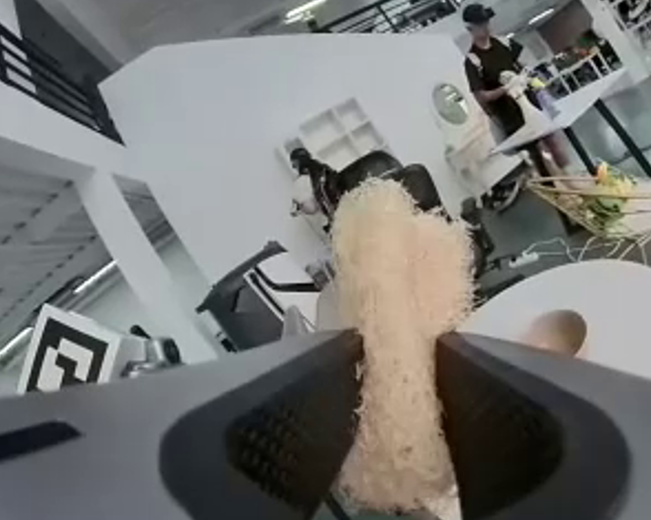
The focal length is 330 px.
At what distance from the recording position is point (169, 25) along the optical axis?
4675mm

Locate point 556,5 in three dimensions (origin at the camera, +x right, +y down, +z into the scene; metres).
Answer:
(3.881, -4.271, 3.678)

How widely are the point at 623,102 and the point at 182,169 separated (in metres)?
5.007

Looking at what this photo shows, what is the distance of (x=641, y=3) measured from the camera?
6.379 feet

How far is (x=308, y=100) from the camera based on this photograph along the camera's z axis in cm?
326.4

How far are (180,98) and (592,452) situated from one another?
12.944ft

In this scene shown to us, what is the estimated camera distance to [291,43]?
3205 millimetres

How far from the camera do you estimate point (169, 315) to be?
2.609m

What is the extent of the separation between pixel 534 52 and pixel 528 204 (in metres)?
4.368

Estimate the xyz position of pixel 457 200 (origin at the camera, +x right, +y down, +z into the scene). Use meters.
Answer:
(1.444, -0.626, 3.444)

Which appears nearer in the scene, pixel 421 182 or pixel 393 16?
pixel 421 182

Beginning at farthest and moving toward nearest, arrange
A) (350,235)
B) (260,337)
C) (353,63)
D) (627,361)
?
1. (353,63)
2. (260,337)
3. (627,361)
4. (350,235)

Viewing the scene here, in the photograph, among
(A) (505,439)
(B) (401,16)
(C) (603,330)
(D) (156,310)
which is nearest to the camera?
(A) (505,439)

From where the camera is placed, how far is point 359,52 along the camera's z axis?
3257 millimetres

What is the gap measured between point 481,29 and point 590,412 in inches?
93.45

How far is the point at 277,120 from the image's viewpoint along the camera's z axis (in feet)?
10.750

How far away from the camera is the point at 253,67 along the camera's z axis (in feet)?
10.526

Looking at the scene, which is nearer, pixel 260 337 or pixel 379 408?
pixel 379 408

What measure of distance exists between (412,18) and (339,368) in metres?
6.230

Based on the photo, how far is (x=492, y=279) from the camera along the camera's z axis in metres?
2.024

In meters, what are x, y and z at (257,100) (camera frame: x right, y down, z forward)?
(-0.764, -1.612, 3.249)

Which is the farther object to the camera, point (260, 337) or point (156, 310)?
point (156, 310)
